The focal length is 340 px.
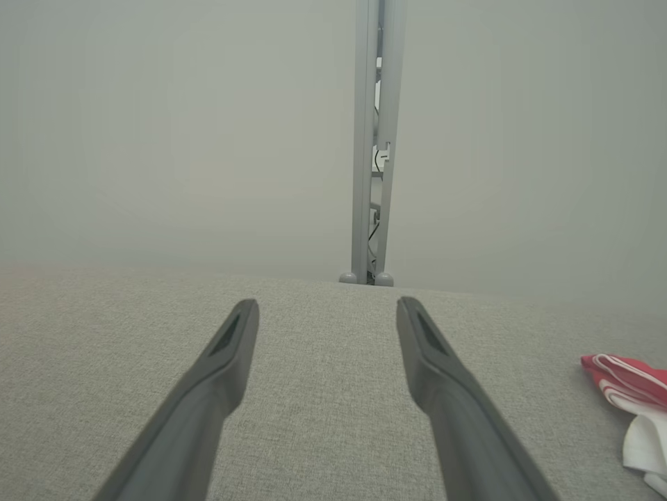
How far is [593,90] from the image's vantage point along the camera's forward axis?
1.784 ft

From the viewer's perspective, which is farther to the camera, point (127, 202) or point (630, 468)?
point (127, 202)

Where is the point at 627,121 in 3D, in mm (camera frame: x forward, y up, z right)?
(553, 208, 475)

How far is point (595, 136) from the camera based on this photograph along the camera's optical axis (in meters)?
0.57

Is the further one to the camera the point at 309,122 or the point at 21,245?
the point at 21,245

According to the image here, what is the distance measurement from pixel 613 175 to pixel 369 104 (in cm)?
43.4

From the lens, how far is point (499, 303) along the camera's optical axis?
1.269ft

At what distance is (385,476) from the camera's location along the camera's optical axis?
0.623ft

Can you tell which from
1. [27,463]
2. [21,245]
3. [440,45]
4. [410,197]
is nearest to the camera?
[27,463]

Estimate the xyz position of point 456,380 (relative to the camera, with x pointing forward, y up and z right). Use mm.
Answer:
(76, -28, 27)

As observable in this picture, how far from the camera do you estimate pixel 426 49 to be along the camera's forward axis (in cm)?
56.1

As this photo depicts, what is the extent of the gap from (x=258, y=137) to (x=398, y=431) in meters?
0.56

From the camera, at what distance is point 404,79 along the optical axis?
58.4 cm

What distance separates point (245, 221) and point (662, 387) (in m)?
0.64

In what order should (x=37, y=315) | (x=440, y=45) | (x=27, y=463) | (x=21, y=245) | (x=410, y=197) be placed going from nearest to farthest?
1. (x=27, y=463)
2. (x=37, y=315)
3. (x=440, y=45)
4. (x=410, y=197)
5. (x=21, y=245)

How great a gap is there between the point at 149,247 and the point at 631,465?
0.82 m

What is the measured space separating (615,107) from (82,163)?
3.234 feet

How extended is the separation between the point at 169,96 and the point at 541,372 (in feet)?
2.29

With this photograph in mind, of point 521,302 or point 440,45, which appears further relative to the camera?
point 440,45

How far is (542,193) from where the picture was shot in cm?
61.9

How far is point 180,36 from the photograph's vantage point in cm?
58.3

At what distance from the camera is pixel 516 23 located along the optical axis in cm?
52.6

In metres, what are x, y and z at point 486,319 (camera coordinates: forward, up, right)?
(0.350, -0.069, 0.153)
